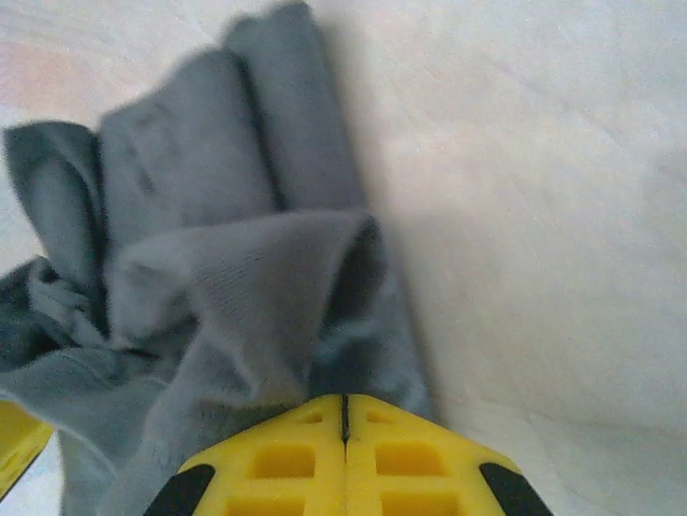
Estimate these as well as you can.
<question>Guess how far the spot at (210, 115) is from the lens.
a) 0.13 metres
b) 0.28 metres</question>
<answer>a) 0.13 metres</answer>
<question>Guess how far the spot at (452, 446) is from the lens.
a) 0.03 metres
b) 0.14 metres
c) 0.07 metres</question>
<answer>c) 0.07 metres</answer>
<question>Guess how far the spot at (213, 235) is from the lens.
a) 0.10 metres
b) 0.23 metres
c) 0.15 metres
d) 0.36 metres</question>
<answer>a) 0.10 metres</answer>
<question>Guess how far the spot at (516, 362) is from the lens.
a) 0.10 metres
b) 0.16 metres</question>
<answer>a) 0.10 metres</answer>
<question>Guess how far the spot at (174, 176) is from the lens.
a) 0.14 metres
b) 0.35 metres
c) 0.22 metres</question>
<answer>a) 0.14 metres</answer>
